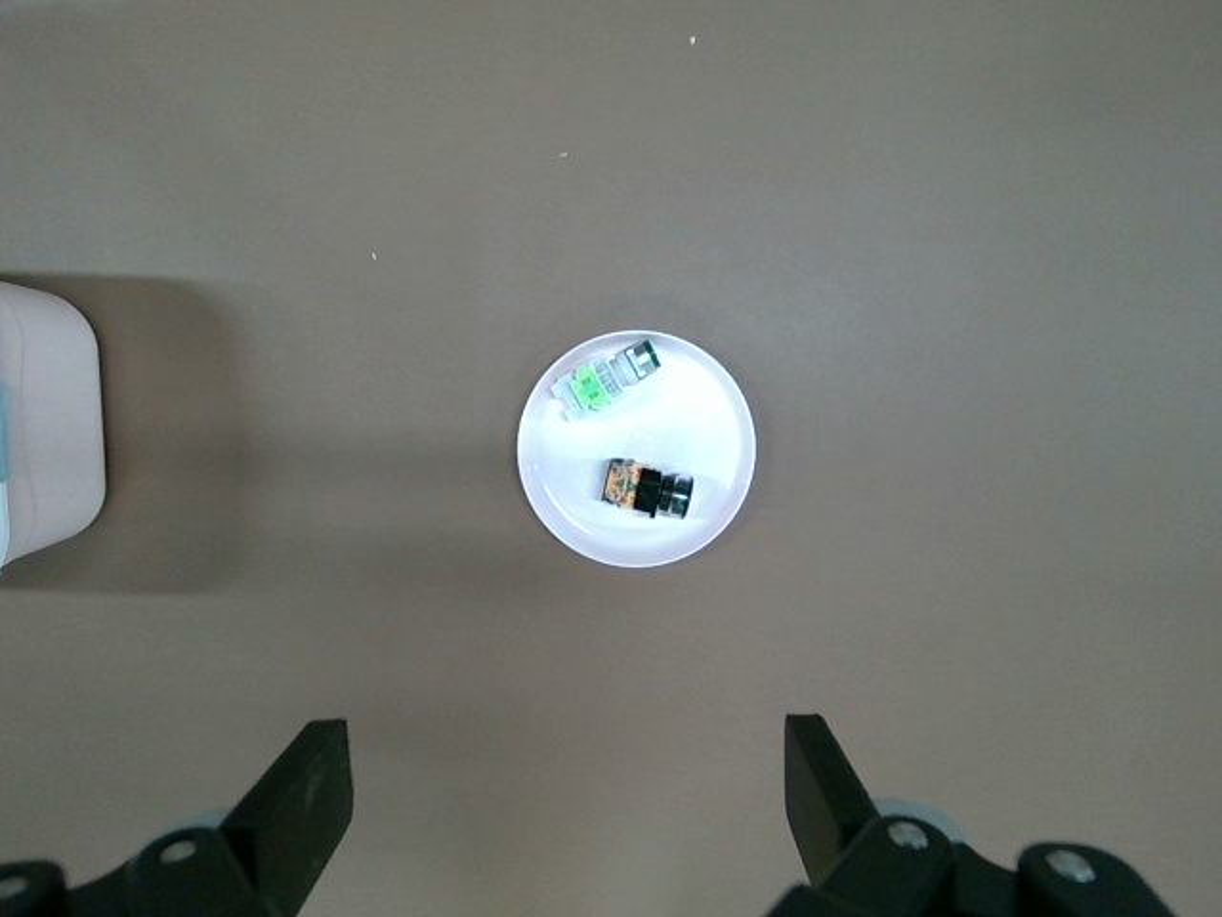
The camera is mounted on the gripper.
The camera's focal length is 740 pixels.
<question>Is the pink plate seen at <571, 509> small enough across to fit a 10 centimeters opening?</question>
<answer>no</answer>
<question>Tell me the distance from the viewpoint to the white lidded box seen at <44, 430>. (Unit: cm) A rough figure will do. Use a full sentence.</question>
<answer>In camera coordinates, the white lidded box seen at <44, 430> has a depth of 51 centimeters.</answer>
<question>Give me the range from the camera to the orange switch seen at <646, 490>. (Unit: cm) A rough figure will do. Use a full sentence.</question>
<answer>In camera coordinates, the orange switch seen at <646, 490> has a depth of 56 centimeters.</answer>
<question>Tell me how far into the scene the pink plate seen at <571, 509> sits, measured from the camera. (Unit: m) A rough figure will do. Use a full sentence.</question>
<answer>The pink plate seen at <571, 509> lies at roughly 0.59 meters from the camera.</answer>
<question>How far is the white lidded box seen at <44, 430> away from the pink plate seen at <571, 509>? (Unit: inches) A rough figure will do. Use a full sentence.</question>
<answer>The distance separating the white lidded box seen at <44, 430> and the pink plate seen at <571, 509> is roughly 15 inches.</answer>
